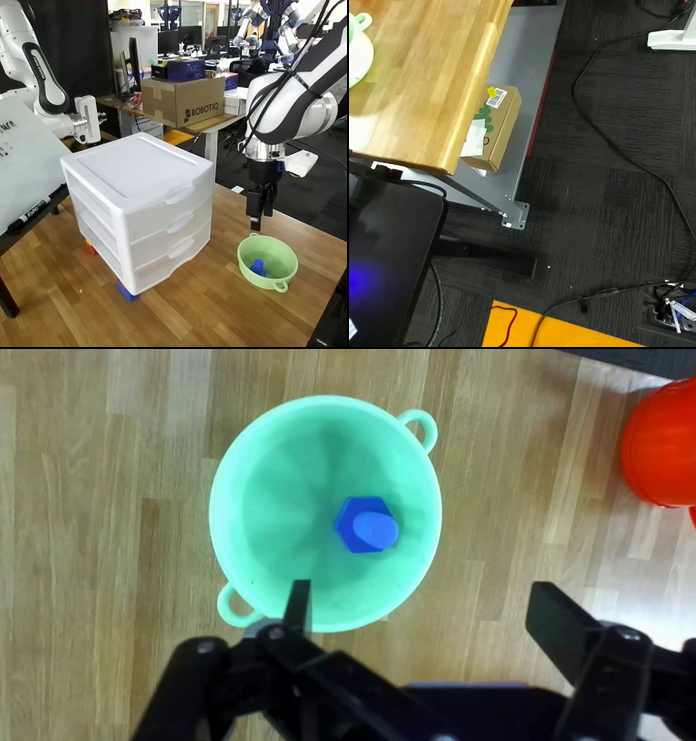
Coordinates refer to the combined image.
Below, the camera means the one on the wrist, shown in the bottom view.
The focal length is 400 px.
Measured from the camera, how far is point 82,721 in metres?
0.31

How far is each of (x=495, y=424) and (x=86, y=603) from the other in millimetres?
349

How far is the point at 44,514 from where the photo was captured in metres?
0.28

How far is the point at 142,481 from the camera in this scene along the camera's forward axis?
0.29 meters

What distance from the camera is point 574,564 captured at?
0.37m

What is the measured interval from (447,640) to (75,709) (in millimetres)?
302

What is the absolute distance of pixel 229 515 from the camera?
28.1cm

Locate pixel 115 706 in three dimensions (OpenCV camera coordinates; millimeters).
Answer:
(-179, 124, 309)

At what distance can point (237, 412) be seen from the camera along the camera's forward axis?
294mm

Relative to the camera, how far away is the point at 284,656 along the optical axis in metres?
0.10

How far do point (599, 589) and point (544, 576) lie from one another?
0.06 m

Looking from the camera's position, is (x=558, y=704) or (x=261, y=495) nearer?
(x=558, y=704)

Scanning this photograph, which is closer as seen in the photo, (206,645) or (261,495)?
(206,645)

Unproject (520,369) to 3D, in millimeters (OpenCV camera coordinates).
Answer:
(144, -148, 332)

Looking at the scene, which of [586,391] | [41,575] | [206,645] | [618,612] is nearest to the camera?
[206,645]

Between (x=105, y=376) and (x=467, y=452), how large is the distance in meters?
0.28

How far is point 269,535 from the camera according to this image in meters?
0.32
